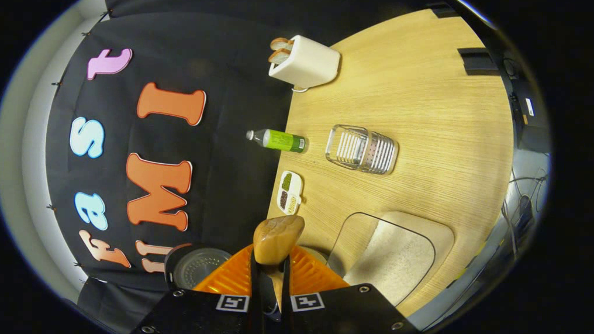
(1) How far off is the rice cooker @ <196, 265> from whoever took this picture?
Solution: The depth is 35.4 cm.
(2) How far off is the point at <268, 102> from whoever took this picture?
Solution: The depth is 79.3 cm.
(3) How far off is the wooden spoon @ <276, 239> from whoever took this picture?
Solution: The depth is 9.9 cm.
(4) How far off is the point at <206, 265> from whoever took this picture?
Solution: The depth is 37.6 cm.
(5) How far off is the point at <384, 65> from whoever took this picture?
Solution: The depth is 35.2 cm.
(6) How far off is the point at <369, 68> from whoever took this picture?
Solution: The depth is 40.0 cm.
